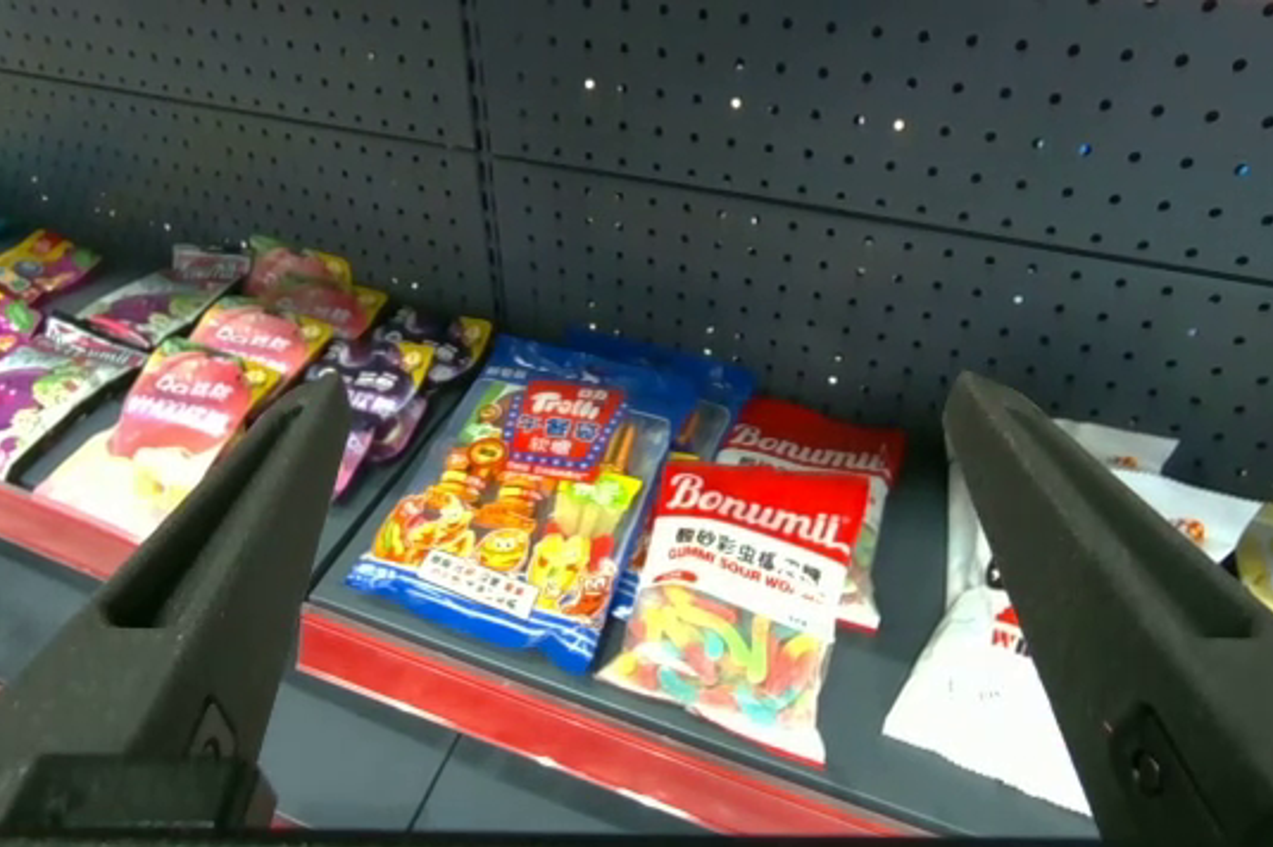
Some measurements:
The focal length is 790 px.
To pick up the red gummy pack near 757,526, how wide is it across in mm? 111 mm
From where this photo was taken, how far away is the red gummy pack near 757,526 in mm? 470 mm
